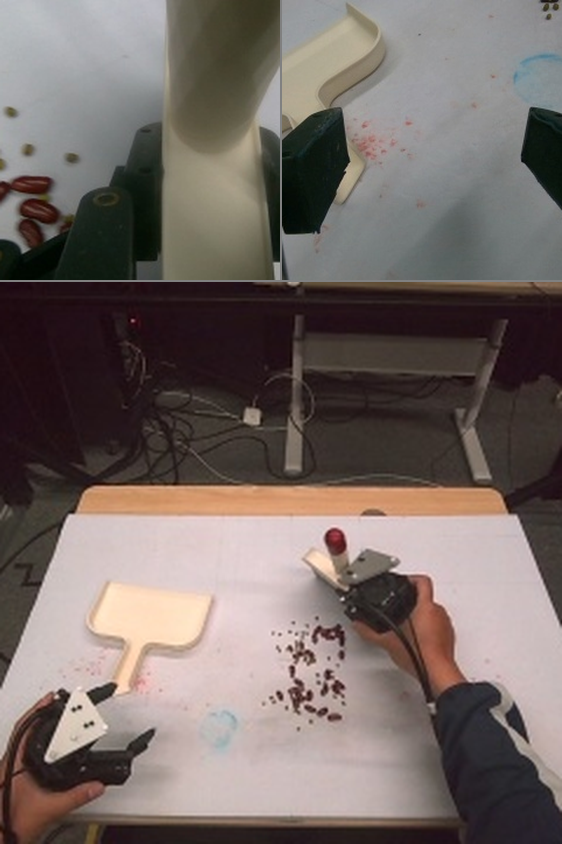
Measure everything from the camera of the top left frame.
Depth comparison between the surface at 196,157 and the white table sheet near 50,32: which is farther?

The white table sheet near 50,32 is farther.

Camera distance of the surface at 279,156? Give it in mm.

Roughly 84 mm.

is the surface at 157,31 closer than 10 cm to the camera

nope

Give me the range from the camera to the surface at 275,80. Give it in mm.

Estimated at 227 mm.

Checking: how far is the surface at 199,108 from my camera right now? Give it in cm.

The depth is 8.2 cm.

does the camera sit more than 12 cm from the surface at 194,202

nope

